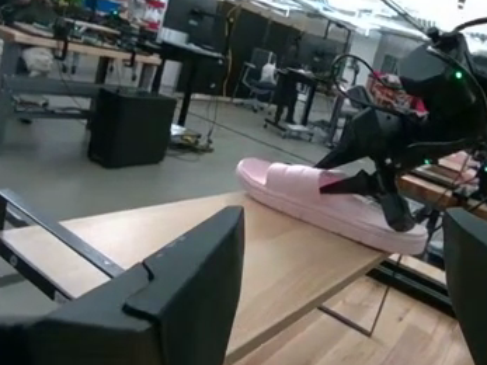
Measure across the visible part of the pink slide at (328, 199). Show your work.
Physical size ~ 24.5 cm
Edge pixels: (239, 165), (425, 236)
Size in pixels = sqrt((425 - 239)**2 + (236 - 165)**2) = 199 px
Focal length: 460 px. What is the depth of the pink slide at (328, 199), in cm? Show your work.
Distance from the camera = focal length * physical size / size in pixels = 460 * 24.5 / 199 = 56.6 cm
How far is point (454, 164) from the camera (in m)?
2.159
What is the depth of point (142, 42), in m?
3.831
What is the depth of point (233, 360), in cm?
29.1
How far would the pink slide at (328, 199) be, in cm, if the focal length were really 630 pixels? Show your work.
Distance from the camera = focal length * physical size / size in pixels = 630 * 24.5 / 199 = 77.6 cm
